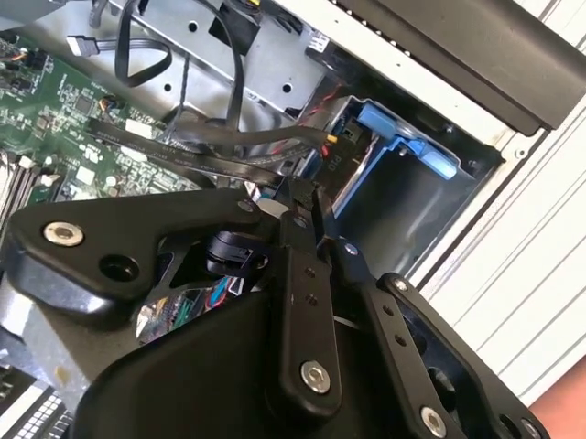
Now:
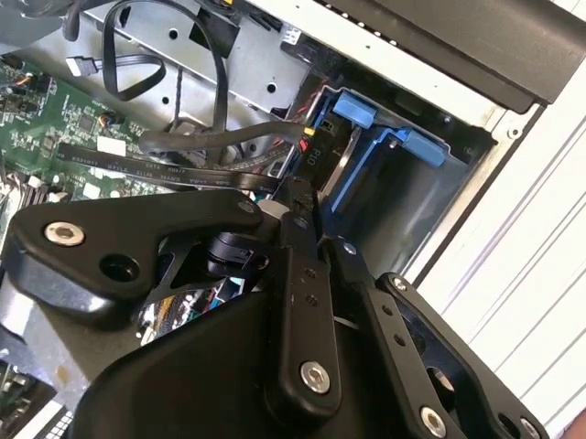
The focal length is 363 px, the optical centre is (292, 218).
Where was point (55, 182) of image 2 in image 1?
[47, 163]
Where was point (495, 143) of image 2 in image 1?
[503, 161]
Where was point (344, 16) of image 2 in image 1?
[378, 33]
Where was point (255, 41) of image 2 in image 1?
[275, 42]
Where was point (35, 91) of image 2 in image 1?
[30, 67]
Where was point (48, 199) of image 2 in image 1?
[40, 181]
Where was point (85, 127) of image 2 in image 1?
[82, 109]
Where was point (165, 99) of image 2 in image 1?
[167, 86]
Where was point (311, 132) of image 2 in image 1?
[334, 139]
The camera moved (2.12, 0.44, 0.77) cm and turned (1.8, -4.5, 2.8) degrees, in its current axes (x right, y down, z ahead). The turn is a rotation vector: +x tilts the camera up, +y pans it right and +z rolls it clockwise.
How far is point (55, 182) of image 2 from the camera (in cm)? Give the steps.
Same point in image 1: (47, 163)
Lens distortion: small
Without the rotation = (47, 163) rotated by (-1.8, 4.5, -2.8) degrees = (85, 188)
Shift in x = 85 - 55 = 30 px
Pixels from centre = 85 - 292 = -207 px
Depth = (focal length * move right - pixels from centre * move ahead) / shift = (363 * 2.12 - (-207) * 0.77) / 30 = (769.56 - (-159.39)) / 30 = 928.95 / 30 = 31.0 cm
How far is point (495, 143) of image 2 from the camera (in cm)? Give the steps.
Same point in image 1: (503, 161)
Lens distortion: small
Without the rotation = (503, 161) rotated by (-1.8, 4.5, -2.8) degrees = (539, 159)
Shift in x = 539 - 495 = 44 px
Pixels from centre = 539 - 292 = 247 px
Depth = (focal length * move right - pixels from centre * move ahead) / shift = (363 * 2.12 - 247 * 0.77) / 44 = (769.56 - 190.19) / 44 = 579.37 / 44 = 13.2 cm
